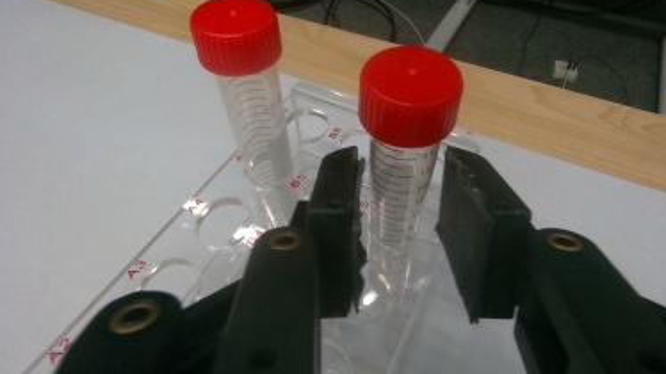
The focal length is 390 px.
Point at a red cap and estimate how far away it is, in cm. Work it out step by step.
Location: (412, 81)
Edges: (407, 147), (413, 47)
Apparent size = √((413 − 407)² + (147 − 47)²) = 100 px
Real size ≈ 1.8 cm
Depth = focal length × real size / apparent size = 390 × 1.8 / 100 = 7.0 cm
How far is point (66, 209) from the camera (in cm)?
20.6
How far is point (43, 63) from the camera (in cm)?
28.8
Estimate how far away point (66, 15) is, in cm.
33.2
